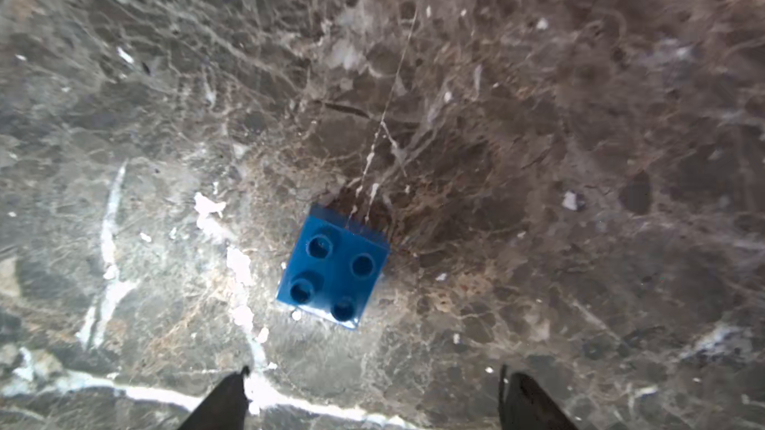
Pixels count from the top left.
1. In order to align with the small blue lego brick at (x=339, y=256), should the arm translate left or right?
Left, no doubt.
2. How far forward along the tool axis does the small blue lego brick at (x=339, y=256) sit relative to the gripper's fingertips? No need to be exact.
Around 45 millimetres to go.
